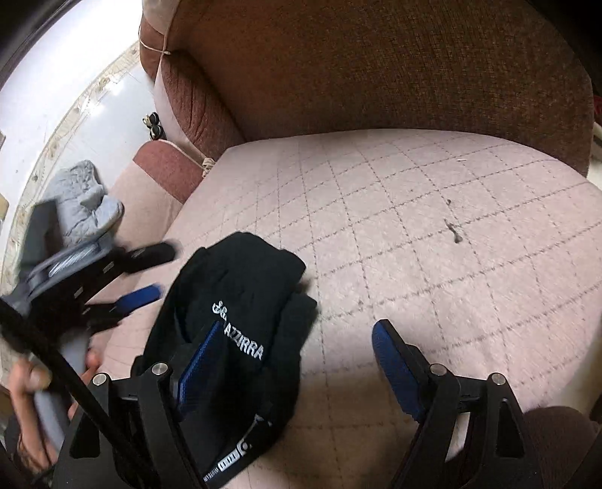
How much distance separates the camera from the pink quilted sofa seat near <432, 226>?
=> 12.9 cm
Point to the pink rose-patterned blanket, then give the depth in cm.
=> no pink rose-patterned blanket in this image
